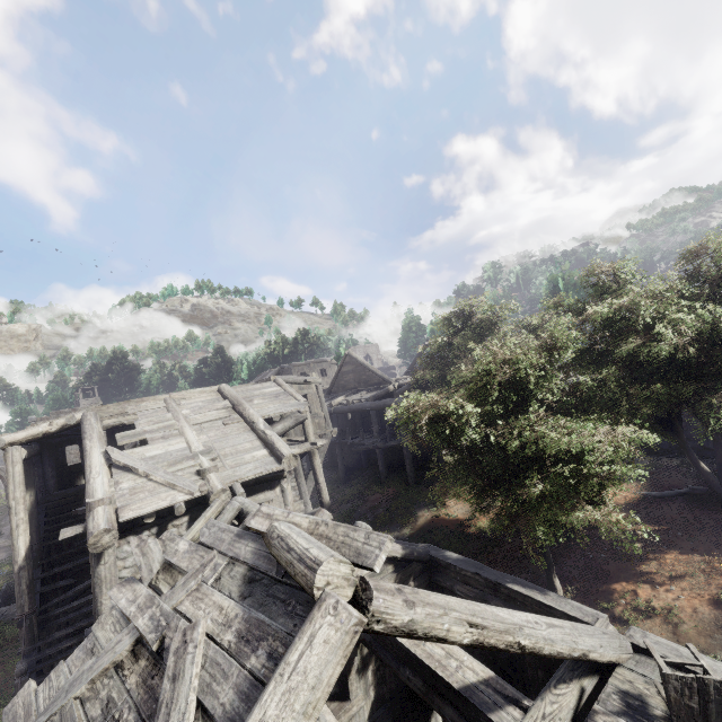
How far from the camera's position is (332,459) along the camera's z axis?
1195 inches

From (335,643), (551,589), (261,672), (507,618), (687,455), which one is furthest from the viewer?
(687,455)

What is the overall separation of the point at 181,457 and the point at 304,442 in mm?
5351

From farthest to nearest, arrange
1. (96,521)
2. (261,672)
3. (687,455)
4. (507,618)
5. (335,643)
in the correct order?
(687,455) → (96,521) → (507,618) → (261,672) → (335,643)

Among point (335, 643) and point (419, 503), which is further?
point (419, 503)

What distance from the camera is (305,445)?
48.2 feet

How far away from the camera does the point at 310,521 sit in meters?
4.60

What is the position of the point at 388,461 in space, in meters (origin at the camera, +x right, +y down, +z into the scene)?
(1.93, 7.04, 25.19)

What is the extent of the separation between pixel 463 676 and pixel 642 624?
646cm

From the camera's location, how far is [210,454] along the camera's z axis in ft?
35.8

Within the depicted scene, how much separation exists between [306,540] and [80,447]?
17076 millimetres

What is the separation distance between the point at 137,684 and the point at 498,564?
12234 millimetres

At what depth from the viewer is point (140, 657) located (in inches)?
171

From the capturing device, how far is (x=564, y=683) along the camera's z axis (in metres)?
5.11

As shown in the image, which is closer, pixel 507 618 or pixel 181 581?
pixel 507 618

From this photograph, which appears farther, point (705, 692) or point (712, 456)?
point (712, 456)

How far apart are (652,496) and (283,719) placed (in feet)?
50.5

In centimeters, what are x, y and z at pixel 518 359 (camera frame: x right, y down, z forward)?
(376, -4, 862)

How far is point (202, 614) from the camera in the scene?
171 inches

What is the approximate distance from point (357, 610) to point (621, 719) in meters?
4.44

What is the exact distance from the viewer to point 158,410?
13.3m

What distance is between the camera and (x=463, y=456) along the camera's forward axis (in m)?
10.3

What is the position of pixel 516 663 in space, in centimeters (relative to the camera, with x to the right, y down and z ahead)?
(331, 646, 770)
